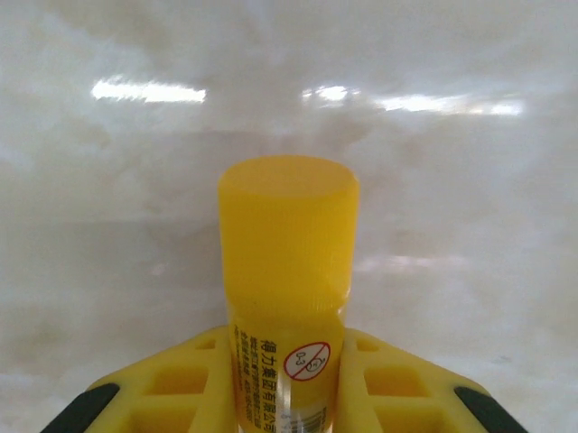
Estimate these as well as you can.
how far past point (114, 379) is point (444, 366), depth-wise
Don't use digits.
Seven centimetres.

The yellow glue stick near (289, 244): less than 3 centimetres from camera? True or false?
False.

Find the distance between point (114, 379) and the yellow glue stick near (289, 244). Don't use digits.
Four centimetres.

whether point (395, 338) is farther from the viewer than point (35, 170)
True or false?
True.

